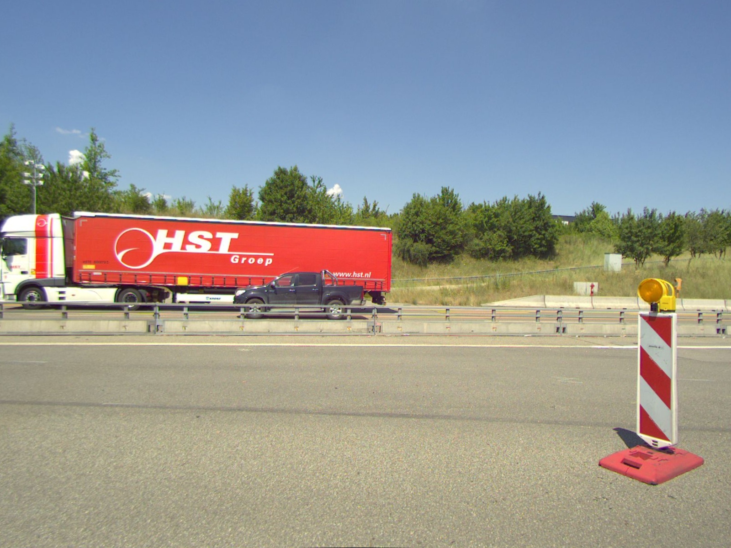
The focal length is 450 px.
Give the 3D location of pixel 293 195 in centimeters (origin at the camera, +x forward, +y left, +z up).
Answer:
(4242, 677, 712)

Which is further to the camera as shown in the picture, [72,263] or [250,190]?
[250,190]

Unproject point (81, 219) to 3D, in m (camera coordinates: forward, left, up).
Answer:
(18.73, 11.88, 2.17)

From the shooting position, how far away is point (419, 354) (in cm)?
864

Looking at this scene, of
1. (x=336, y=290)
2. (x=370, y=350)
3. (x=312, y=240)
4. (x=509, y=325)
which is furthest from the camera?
(x=312, y=240)

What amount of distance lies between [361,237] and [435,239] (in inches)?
1150

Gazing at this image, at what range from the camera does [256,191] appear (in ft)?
145

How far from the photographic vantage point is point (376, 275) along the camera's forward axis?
21087 millimetres

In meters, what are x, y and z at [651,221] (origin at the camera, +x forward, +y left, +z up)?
(39.19, -24.72, 4.38)

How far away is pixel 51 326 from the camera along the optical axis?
448 inches

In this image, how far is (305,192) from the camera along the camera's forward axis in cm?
4399

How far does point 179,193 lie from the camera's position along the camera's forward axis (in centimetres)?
4441

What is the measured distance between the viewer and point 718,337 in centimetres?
1308

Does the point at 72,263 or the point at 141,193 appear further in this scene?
the point at 141,193

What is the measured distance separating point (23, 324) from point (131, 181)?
34.3m

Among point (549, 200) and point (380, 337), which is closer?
point (380, 337)

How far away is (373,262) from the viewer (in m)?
21.1

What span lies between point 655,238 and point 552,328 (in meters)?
32.1

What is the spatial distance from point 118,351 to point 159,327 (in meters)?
3.71

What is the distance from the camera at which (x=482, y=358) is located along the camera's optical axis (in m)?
8.56

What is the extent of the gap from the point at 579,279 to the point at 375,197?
2893cm

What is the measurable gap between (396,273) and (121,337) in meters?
13.3

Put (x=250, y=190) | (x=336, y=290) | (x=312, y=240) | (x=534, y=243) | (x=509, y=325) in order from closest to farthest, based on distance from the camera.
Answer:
(x=509, y=325)
(x=336, y=290)
(x=312, y=240)
(x=250, y=190)
(x=534, y=243)
